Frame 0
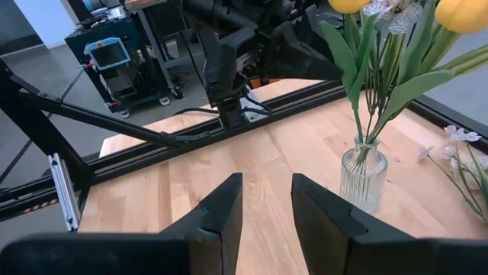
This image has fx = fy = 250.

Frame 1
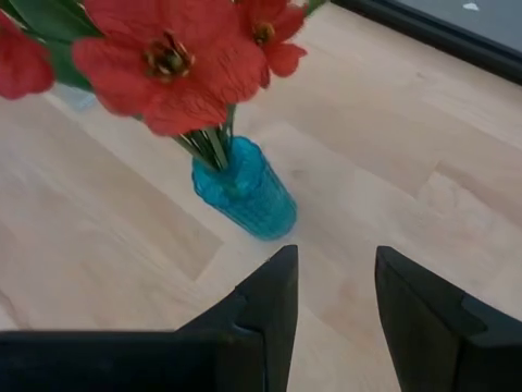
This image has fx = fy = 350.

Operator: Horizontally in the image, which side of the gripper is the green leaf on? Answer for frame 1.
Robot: left
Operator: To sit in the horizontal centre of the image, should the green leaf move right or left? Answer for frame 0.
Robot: left
